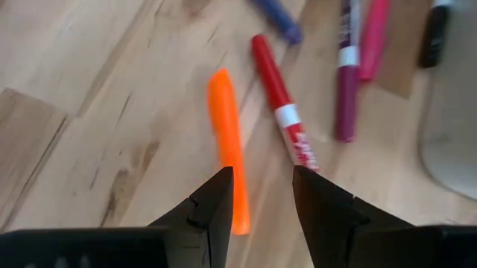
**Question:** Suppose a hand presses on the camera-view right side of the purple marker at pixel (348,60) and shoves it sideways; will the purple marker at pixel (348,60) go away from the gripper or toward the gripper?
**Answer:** toward the gripper

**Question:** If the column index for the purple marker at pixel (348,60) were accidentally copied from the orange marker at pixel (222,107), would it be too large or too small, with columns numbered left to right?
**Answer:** too small

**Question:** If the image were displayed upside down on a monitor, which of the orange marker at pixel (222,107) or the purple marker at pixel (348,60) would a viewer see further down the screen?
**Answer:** the purple marker

